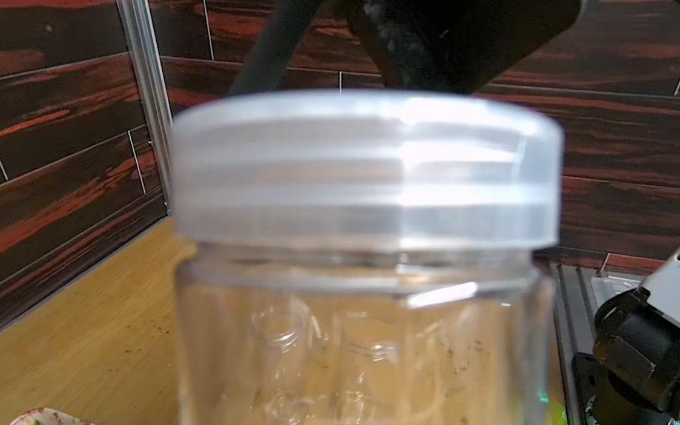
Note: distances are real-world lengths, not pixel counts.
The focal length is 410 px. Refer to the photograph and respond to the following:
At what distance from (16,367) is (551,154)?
0.605m

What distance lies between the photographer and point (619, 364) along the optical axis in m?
0.346

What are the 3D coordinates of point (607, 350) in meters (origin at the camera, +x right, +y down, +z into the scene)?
(0.245, 0.119, 0.355)

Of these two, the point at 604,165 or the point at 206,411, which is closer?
the point at 206,411

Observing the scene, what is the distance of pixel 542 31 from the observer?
0.401 ft

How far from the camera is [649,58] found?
54.0 centimetres

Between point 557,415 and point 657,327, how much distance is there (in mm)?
153

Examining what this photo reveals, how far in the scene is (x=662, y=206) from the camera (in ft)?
1.952

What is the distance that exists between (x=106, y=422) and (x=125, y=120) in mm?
488

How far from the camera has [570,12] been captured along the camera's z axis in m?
0.114

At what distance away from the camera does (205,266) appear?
61 mm

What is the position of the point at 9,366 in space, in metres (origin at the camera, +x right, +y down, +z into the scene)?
(-0.387, 0.170, 0.468)

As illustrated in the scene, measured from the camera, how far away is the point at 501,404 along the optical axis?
0.058 m

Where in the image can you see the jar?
[359, 358]

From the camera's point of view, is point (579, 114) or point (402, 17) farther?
point (579, 114)

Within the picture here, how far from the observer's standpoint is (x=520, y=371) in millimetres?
60

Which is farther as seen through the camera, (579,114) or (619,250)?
(619,250)

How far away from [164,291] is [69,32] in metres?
0.363
